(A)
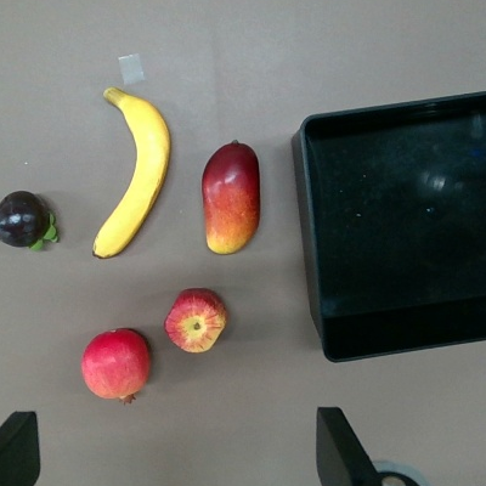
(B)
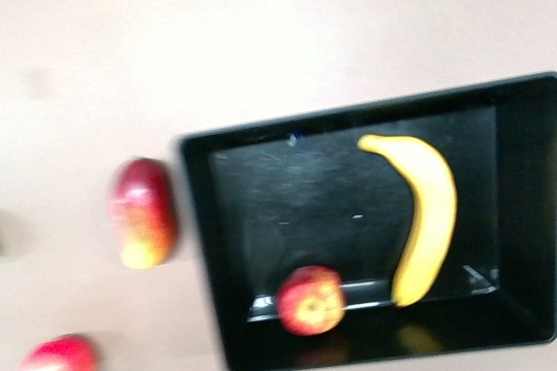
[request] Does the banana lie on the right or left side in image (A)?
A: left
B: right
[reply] A
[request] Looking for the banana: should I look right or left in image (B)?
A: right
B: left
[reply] A
